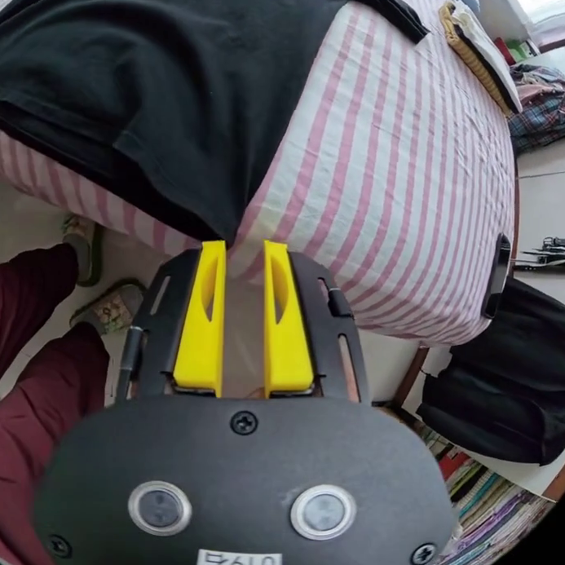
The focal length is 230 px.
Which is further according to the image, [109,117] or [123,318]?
[123,318]

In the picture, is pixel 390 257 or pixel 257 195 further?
pixel 390 257

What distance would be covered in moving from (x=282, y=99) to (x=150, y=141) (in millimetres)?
150

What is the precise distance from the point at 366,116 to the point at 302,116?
10.9 centimetres

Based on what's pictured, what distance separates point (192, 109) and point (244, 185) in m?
0.09

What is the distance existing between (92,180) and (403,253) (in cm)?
38.4

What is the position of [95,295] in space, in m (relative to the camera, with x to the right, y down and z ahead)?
(-0.701, 0.077, 0.688)

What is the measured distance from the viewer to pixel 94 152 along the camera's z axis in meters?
0.14

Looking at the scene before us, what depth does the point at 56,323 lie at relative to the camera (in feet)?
2.07

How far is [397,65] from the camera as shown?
26.9cm

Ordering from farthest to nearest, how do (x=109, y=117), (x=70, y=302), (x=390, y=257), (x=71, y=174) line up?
(x=70, y=302) > (x=390, y=257) > (x=71, y=174) > (x=109, y=117)

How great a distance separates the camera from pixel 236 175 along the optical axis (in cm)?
19.7

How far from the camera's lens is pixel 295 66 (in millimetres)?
197

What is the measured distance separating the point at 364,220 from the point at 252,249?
0.452 feet

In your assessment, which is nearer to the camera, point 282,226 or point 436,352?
point 282,226

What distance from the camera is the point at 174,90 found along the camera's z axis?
0.505 feet

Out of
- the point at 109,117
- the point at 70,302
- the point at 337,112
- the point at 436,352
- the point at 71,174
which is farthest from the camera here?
the point at 436,352

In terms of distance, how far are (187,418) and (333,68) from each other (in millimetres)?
392

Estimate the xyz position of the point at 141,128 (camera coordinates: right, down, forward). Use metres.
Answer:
(-0.129, -0.141, 0.153)

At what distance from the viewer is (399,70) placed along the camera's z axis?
27.2 cm

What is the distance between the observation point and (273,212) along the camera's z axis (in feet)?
0.72

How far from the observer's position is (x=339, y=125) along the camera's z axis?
0.24 meters

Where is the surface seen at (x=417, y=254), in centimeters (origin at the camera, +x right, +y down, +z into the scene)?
(20.1, -3.4, 31.1)
